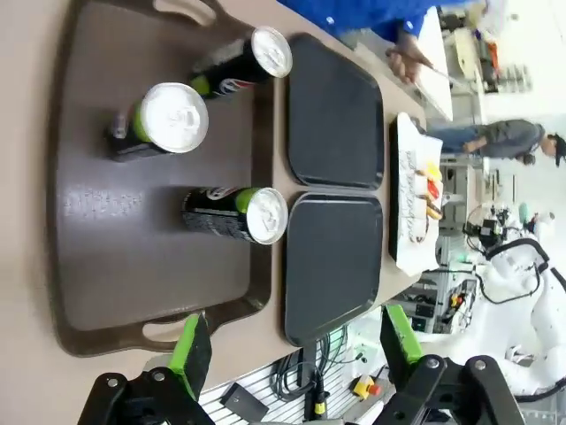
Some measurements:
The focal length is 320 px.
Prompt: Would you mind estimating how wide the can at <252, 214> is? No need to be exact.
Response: about 2 inches

